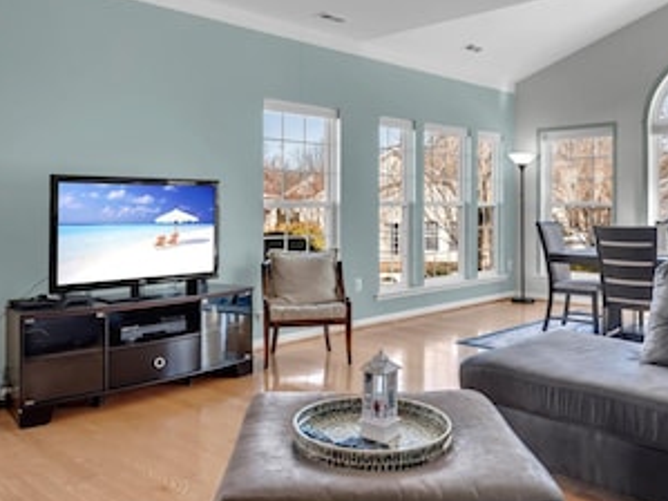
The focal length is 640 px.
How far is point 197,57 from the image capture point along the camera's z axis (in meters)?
4.55

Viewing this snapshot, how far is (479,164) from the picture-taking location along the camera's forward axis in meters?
7.07

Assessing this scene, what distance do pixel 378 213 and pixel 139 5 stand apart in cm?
279

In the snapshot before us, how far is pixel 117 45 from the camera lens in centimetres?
414

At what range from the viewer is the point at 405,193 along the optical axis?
6297 millimetres

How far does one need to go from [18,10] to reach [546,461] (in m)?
3.66

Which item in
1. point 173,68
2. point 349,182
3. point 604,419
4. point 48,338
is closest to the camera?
point 604,419

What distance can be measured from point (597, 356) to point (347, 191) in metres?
3.21

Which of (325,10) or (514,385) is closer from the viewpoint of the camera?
(514,385)

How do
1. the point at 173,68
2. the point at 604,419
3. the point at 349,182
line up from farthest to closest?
the point at 349,182 > the point at 173,68 > the point at 604,419

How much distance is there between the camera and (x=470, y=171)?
6.94 metres

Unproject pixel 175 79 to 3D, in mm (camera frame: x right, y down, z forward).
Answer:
(-1084, -1198, 4439)

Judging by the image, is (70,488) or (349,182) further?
(349,182)

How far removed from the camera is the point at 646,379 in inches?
97.0

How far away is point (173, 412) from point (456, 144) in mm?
4369

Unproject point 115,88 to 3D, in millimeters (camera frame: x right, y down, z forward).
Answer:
(-1395, -1057, 4155)

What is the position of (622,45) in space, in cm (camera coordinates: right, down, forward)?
(309, -220, 655)

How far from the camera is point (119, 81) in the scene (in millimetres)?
4169

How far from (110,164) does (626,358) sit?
321 centimetres

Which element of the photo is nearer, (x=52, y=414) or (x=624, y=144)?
(x=52, y=414)

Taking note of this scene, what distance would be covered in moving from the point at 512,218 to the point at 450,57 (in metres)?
2.15

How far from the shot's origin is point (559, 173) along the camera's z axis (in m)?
7.25

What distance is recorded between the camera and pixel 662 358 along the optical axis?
267 cm
